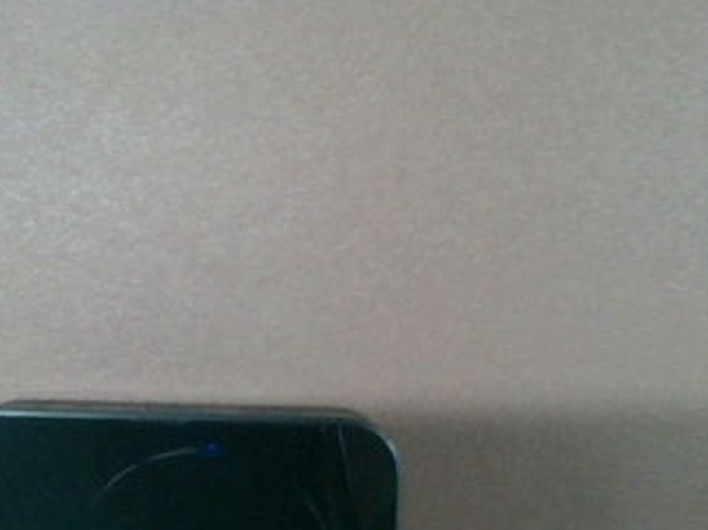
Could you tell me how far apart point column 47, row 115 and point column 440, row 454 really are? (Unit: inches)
3.6 in
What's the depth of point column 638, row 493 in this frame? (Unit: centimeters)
15.5 cm
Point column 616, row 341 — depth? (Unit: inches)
6.2 in
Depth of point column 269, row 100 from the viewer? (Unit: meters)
0.153 m
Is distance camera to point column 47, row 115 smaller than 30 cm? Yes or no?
yes
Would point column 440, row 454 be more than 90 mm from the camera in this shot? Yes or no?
yes
